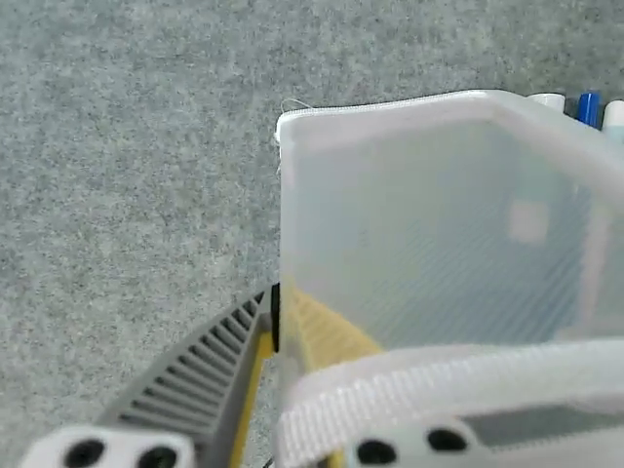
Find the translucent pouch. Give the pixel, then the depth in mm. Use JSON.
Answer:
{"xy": [429, 234], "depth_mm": 190}

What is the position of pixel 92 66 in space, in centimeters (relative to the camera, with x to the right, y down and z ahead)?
(-12.1, -9.3, 25.7)

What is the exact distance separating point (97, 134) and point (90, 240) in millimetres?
63

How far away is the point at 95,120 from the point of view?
259mm

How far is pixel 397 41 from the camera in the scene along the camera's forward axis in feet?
0.83

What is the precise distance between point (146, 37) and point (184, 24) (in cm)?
2.3

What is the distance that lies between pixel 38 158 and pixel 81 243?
5.5cm

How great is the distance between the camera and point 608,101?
0.25 metres

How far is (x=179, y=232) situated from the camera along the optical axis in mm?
262

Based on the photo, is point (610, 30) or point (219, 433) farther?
point (610, 30)

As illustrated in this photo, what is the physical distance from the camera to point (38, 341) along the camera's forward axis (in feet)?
0.88

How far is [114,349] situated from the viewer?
0.875ft

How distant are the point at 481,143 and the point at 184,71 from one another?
16.7 centimetres

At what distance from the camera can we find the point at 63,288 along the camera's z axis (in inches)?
10.44

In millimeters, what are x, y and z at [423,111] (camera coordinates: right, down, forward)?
(56, -54, 205)

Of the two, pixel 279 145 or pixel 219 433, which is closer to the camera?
pixel 219 433

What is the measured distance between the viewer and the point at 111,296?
0.27 m
